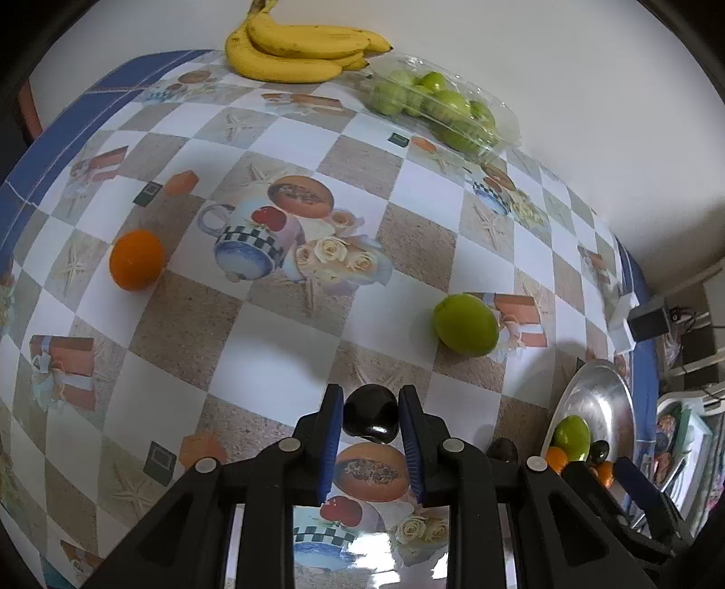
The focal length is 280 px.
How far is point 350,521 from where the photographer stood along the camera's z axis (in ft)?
0.456

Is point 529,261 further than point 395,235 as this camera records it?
Yes

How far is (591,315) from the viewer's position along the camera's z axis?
0.264m

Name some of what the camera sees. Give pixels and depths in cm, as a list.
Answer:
- dark plum (372, 419): 11.4 cm
- loose orange (136, 259): 11.8 cm
- loose green mango (466, 324): 16.4 cm

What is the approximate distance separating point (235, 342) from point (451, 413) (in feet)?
0.490

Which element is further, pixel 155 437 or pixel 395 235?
pixel 395 235

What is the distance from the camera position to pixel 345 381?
167 millimetres

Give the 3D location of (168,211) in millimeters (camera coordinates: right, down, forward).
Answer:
(-151, -82, 160)

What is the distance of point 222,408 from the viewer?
0.141 metres

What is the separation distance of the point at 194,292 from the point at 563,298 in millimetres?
340

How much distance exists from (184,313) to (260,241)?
0.070 meters

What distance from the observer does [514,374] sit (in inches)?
8.01

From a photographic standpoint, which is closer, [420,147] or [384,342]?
[384,342]

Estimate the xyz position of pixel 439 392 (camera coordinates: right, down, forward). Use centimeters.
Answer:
(4.9, 5.0, 18.2)

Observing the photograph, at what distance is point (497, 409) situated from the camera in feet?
0.625

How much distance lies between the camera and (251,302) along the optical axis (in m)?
0.163

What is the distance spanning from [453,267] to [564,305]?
15.1 centimetres

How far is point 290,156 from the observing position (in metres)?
0.201
